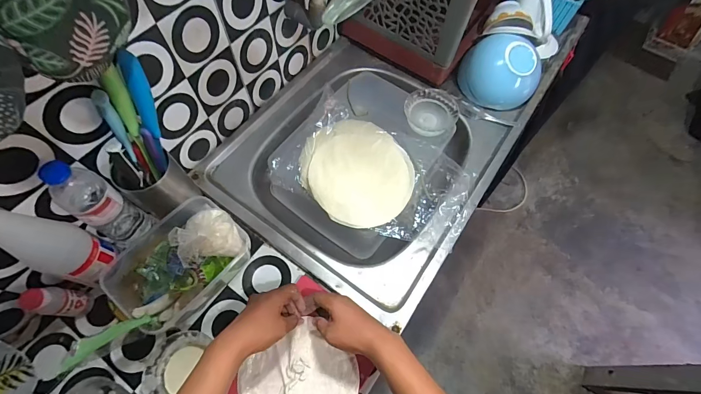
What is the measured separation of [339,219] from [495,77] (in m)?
0.496

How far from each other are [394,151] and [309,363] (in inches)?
16.11

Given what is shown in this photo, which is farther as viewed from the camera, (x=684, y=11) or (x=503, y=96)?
(x=684, y=11)

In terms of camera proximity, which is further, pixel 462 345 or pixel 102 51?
pixel 462 345

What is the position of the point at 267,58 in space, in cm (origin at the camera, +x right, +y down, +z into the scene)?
(-17.3, -28.8, 68.4)

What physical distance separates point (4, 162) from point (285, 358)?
457 millimetres

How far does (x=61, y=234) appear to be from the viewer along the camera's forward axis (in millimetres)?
501

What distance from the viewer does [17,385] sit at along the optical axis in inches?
20.09

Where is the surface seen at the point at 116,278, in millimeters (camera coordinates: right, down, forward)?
(-392, 136, 551)

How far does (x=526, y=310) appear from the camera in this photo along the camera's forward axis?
1406mm

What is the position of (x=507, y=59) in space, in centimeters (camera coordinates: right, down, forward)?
(33.9, -29.6, 71.1)

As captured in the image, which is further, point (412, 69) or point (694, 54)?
point (694, 54)

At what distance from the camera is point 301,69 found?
80.8 cm

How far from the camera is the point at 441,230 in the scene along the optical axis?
0.630m

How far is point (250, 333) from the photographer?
0.429 m

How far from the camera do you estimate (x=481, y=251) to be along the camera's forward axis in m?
1.489

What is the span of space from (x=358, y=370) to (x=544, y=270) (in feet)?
4.257

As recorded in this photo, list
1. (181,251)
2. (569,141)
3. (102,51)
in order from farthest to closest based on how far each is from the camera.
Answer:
(569,141) → (181,251) → (102,51)

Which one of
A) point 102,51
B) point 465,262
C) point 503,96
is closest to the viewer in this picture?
point 102,51

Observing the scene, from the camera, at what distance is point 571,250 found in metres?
1.561

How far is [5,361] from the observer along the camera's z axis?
517 millimetres

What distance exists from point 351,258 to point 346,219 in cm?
13.7

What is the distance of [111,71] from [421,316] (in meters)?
1.282
